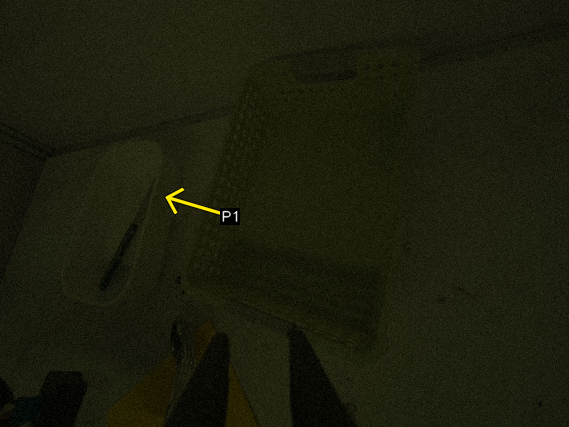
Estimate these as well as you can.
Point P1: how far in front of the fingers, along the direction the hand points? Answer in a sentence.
I'd say 0.322 m.

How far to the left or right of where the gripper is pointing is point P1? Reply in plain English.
0.139 m to the left to line up with point P1.

